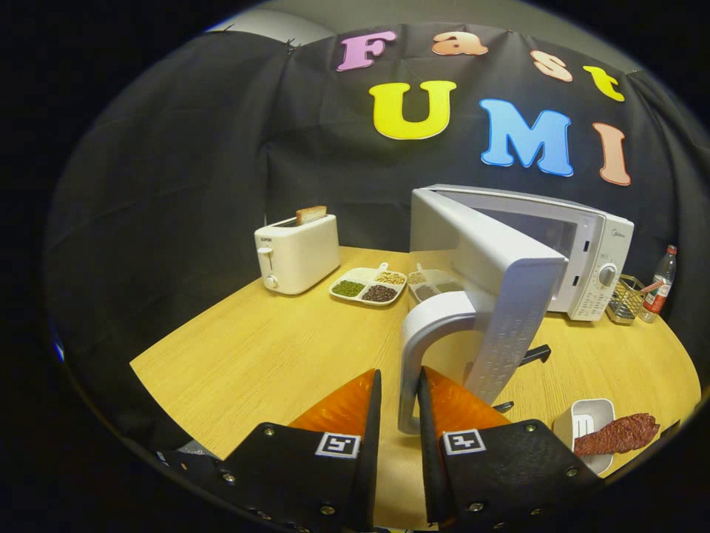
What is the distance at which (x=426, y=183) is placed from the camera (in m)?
0.742

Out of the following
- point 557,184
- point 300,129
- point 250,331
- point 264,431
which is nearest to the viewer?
point 264,431

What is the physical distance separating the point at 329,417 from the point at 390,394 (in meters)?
0.207

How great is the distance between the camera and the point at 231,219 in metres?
0.803

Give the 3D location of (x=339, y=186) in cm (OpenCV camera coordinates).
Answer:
(-6.4, -33.6, 84.8)

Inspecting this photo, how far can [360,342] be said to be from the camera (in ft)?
1.201

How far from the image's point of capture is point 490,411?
0.244ft

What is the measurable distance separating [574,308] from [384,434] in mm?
406

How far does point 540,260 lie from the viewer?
7.5 centimetres

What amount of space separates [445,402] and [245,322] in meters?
0.443

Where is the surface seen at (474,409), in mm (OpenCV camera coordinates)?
(50, 73, 79)

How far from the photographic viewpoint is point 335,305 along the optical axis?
0.486 m

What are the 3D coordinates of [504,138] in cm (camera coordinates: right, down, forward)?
(46.1, -49.5, 57.5)

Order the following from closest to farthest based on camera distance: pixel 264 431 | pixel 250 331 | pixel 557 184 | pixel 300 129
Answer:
pixel 264 431 < pixel 250 331 < pixel 557 184 < pixel 300 129

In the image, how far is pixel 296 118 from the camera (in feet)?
2.597

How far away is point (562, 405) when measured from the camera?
0.165 m

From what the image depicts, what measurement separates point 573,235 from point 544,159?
49.5cm

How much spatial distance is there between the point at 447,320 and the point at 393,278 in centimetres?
46.3

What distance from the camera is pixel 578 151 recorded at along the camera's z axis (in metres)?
0.454

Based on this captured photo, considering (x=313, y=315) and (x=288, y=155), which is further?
(x=288, y=155)

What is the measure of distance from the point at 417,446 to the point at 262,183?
1.037 m

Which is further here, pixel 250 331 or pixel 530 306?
pixel 250 331

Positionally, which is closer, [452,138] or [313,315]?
[313,315]
